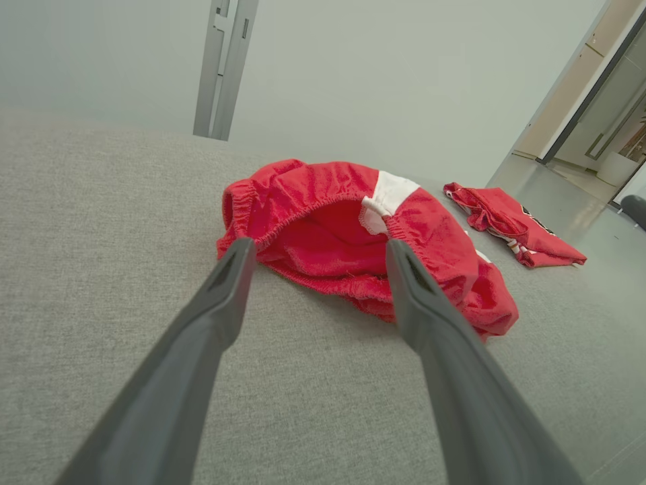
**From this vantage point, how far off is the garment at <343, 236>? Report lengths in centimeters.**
That's 26.5 cm.

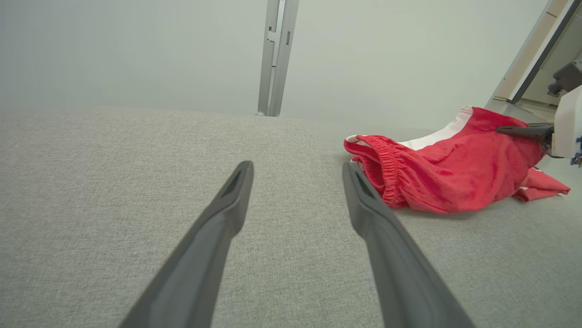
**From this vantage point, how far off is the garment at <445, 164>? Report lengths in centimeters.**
That's 29.5 cm.

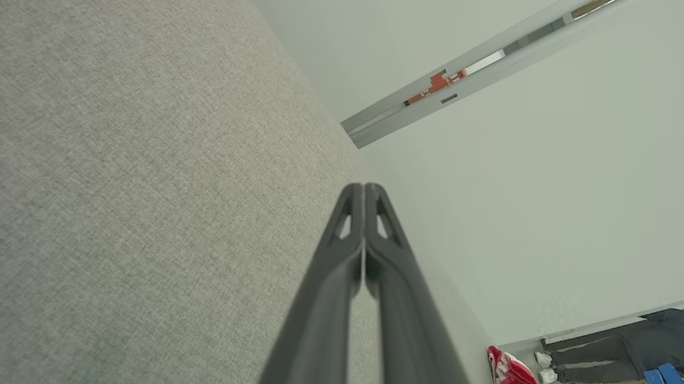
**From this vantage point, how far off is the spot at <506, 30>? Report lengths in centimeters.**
That's 63.9 cm.

